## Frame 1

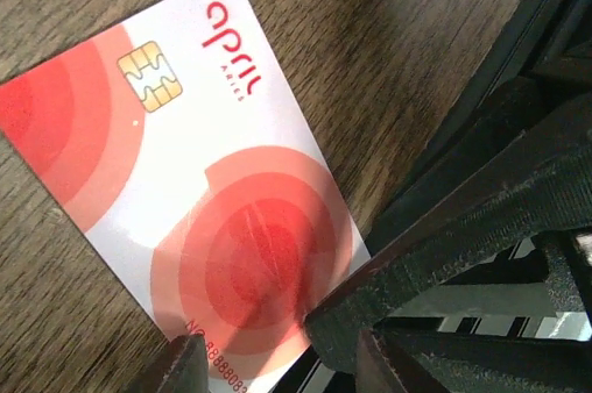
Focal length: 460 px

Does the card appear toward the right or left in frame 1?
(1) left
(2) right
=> 1
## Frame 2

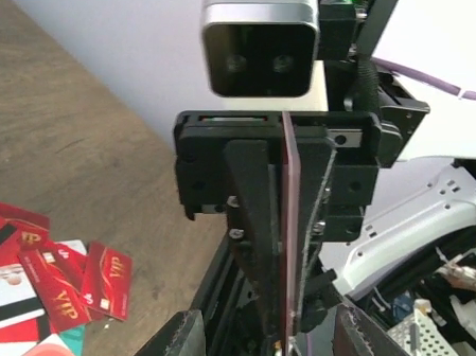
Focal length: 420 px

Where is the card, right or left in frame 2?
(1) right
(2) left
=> 2
